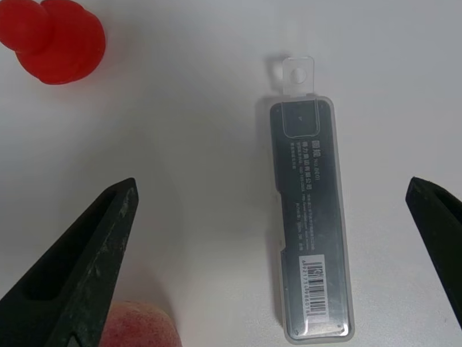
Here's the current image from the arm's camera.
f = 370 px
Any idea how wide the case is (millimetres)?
about 33mm
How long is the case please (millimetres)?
about 159mm
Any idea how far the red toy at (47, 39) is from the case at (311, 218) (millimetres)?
about 166mm
